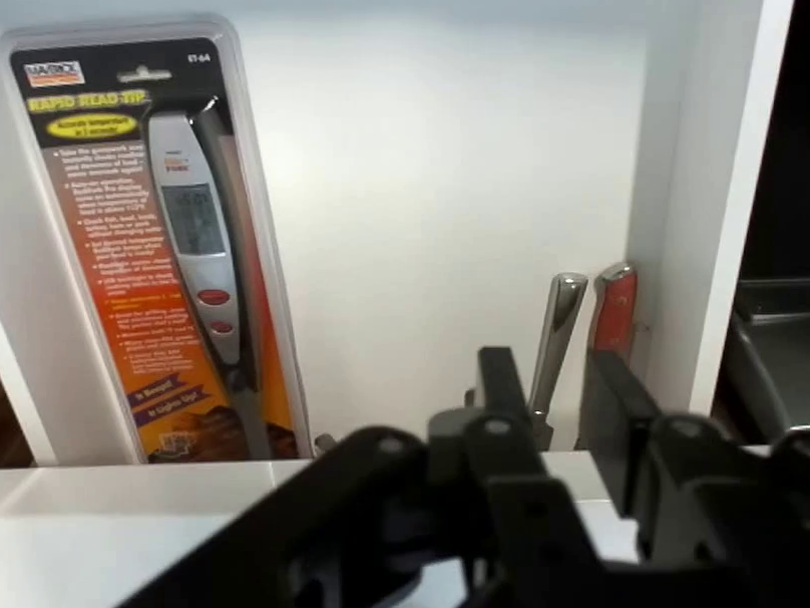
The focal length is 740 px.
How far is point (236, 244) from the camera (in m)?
0.433
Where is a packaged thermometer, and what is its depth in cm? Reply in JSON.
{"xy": [126, 93], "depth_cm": 38.7}
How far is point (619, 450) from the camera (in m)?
0.141
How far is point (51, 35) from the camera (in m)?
0.376
